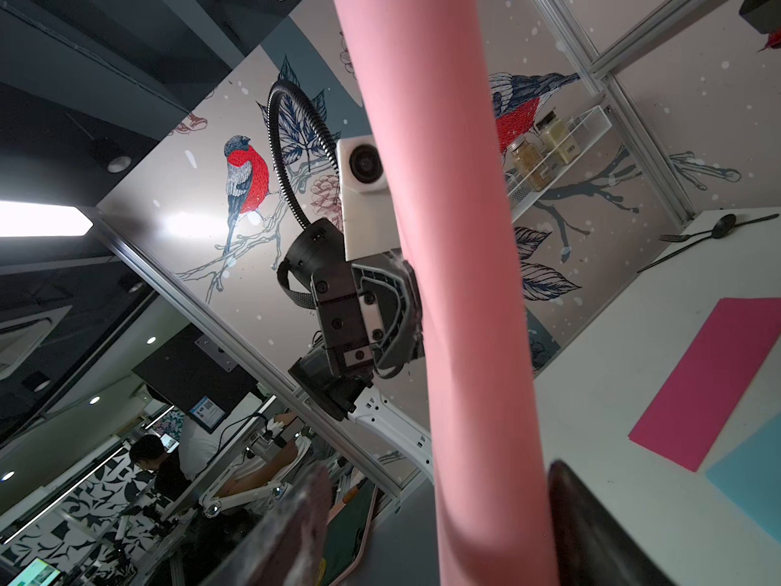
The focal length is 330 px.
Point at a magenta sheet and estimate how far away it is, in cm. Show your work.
Pixel: (681, 424)
Edges: (661, 455), (757, 298)
Size in pixels = sqrt((757 - 661)^2 + (455 - 298)^2) = 184 px
True size ≈ 29.6 cm
Depth = focal length * true size / size in pixels = 330 * 29.6 / 184 = 53.1 cm
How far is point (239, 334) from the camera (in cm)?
78.3
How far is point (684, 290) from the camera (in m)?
0.67
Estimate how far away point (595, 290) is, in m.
0.89
